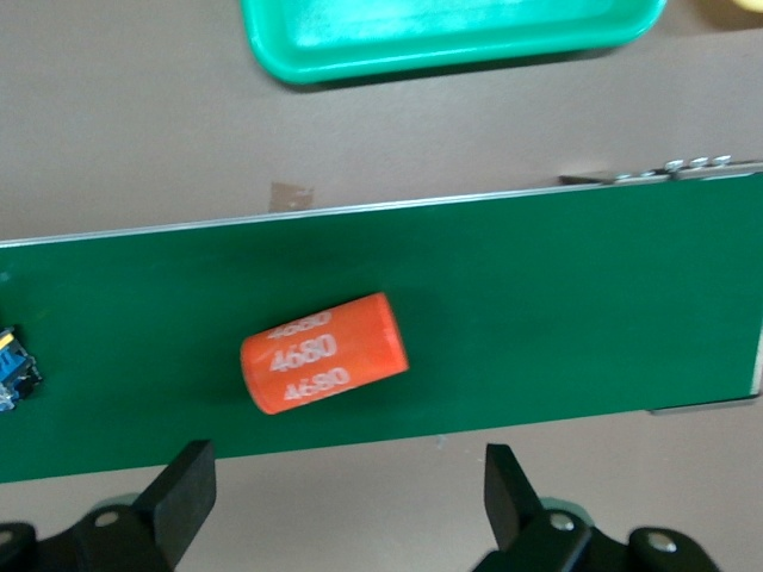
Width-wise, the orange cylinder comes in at 4 cm.
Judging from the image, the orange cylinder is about 8 cm long.
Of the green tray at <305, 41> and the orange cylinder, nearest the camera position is the orange cylinder.
